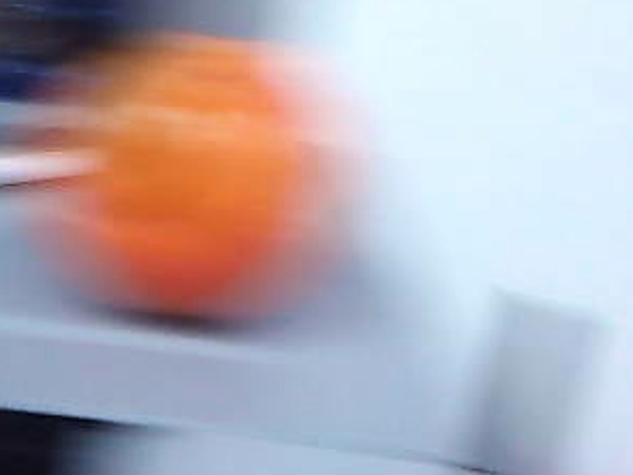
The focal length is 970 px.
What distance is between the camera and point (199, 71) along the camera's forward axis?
0.23 metres

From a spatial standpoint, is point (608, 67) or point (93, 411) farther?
point (608, 67)

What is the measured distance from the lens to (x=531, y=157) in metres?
0.63

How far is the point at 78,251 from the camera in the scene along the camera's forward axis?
9.59 inches

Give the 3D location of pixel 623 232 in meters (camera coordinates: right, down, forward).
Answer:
(0.196, -0.004, 0.647)

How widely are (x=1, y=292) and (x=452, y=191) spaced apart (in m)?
0.41

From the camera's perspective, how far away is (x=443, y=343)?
2.186 feet

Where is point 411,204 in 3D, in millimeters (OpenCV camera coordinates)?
(61, -22, 633)

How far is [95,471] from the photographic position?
0.20 meters

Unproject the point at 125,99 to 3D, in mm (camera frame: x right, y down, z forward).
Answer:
(-47, -34, 233)

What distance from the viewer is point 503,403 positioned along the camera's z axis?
0.68 meters

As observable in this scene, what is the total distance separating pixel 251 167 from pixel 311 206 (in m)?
0.02

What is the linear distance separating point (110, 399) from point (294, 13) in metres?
0.41

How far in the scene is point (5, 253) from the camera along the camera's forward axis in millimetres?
285

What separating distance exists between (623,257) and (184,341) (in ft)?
1.52

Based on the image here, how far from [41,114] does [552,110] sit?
0.33 metres

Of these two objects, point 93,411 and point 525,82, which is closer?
point 93,411

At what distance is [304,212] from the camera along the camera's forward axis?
0.24m

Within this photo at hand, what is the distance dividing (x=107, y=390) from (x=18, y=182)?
147 mm

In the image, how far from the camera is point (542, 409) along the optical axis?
0.69 m

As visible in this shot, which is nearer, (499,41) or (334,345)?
(334,345)
